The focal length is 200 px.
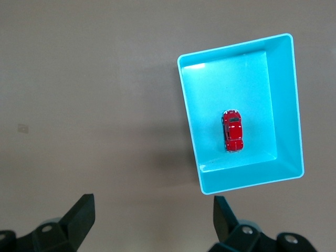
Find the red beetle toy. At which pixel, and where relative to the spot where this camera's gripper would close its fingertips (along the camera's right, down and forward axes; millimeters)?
[232, 130], offset (169, -49, 348)

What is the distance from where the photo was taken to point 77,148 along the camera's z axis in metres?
0.566

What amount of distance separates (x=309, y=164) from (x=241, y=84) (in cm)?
29.9

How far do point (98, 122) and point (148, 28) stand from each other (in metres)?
0.278

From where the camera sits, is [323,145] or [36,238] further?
[323,145]

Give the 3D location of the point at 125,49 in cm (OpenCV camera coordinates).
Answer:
(-11.2, -19.7, 52.1)

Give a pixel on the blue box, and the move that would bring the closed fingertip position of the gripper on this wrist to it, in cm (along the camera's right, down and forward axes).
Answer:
(286, 105), offset (28.5, -11.0, 30.9)

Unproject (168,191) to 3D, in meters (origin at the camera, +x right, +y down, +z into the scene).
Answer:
(-0.003, 0.187, 0.582)

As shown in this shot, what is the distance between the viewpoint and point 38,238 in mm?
99

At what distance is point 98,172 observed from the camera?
1.893ft

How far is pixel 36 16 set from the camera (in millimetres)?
511

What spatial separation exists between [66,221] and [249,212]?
0.592 meters

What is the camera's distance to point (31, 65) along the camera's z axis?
531 millimetres

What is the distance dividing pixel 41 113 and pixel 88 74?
0.567 feet

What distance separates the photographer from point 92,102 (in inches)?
21.44

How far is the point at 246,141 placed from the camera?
21.84 inches

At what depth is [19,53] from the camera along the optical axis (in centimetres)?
52.7

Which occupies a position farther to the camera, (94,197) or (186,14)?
(94,197)

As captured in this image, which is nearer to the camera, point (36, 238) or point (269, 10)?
point (36, 238)
